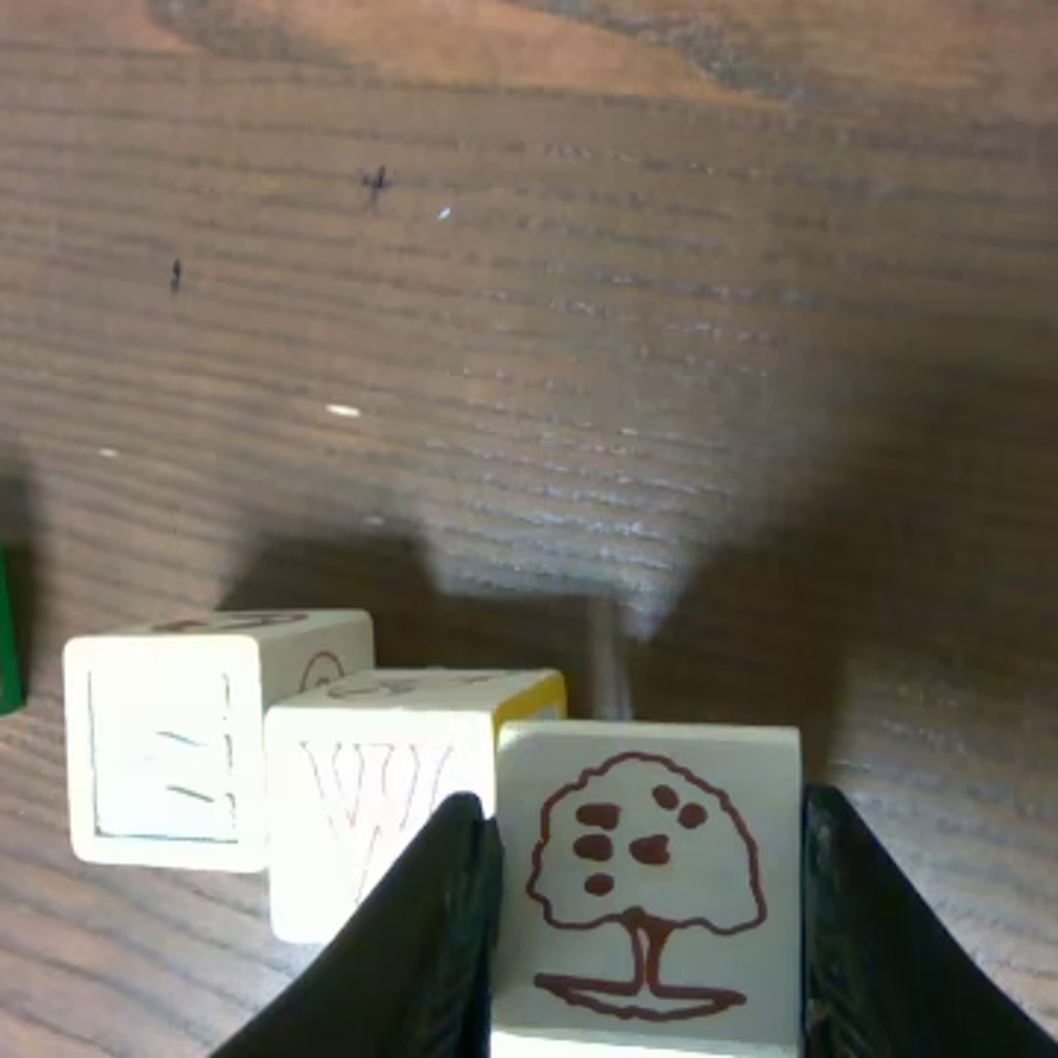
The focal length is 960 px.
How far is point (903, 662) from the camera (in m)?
0.129
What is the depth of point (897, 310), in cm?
12.9
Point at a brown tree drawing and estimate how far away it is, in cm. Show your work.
Position in the image: (648, 865)
Edge pixels: (527, 887), (762, 887)
Span in the image = 762 - 527 = 235 px
Real span ~ 2.1 cm
Distance = focal length * real span / span in the image = 960 * 2.1 / 235 = 8.6 cm
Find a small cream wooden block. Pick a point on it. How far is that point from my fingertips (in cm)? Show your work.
Where the fingertips would meet: pixel (626, 875), depth ~ 9.5 cm
Small cream wooden block: pixel (648, 956), depth ~ 8.5 cm
Ahead = object depth - fingertip depth = 8.5 - 9.5 = -1.0 cm
Right of the fingertips ~ 0.2 cm
Down from the fingertips ~ 0.4 cm
Straight-line distance = sqrt(ahead**2 + right**2 + down**2) = sqrt((-1.0)**2 + 0.2**2 + 0.4**2) = 1.1 cm
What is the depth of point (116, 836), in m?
0.123
